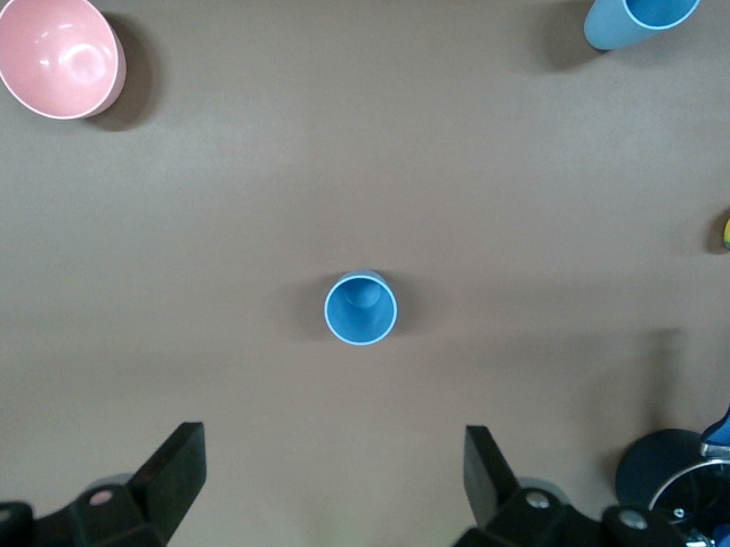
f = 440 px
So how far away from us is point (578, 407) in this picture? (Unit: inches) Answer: Close to 24.0 inches.
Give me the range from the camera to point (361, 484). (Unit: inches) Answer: About 25.1 inches from the camera.
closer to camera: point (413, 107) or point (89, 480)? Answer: It's point (413, 107).
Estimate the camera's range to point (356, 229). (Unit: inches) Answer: About 22.4 inches.
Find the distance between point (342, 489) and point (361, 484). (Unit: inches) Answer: It comes to 1.1 inches.
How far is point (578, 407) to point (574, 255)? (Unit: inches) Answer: approx 8.5 inches
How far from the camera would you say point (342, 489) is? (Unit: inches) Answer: Roughly 25.1 inches.
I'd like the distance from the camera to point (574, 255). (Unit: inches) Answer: Close to 22.5 inches.
